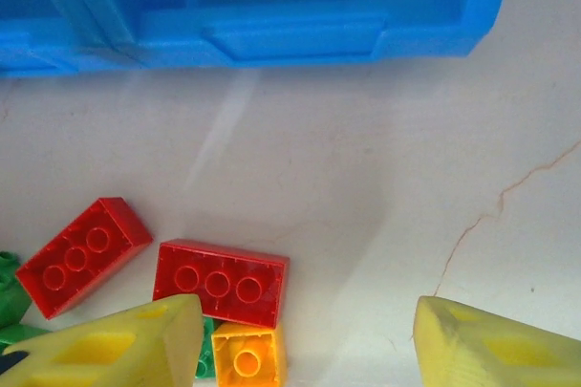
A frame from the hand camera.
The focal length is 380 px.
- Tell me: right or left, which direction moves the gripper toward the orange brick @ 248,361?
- left
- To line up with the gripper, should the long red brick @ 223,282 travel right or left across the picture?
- right
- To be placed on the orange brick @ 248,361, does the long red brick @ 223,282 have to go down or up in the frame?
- down
